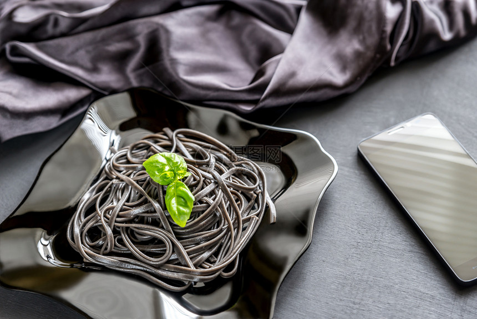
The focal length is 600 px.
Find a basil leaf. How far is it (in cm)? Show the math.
Location: (179, 202)
Edges: (176, 180), (182, 227)
Size in the image = sqrt((182 - 176)**2 + (227 - 180)**2) = 47 px
Real size ~ 3.6 cm
Distance from the camera = focal length * real size / size in the image = 600 * 3.6 / 47 = 46.0 cm
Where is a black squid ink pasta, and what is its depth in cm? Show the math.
Location: (147, 221)
Edges: (67, 234), (267, 193)
Size in the image = sqrt((267 - 67)**2 + (234 - 193)**2) = 204 px
Real size ~ 16.6 cm
Distance from the camera = focal length * real size / size in the image = 600 * 16.6 / 204 = 48.8 cm
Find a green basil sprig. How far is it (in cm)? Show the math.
Location: (176, 188)
Edges: (160, 153), (184, 225)
Size in the image = sqrt((184 - 160)**2 + (225 - 153)**2) = 76 px
Real size ~ 6.0 cm
Distance from the camera = focal length * real size / size in the image = 600 * 6.0 / 76 = 47.4 cm
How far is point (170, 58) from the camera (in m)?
0.592
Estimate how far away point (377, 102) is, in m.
0.607
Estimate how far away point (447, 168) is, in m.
0.533
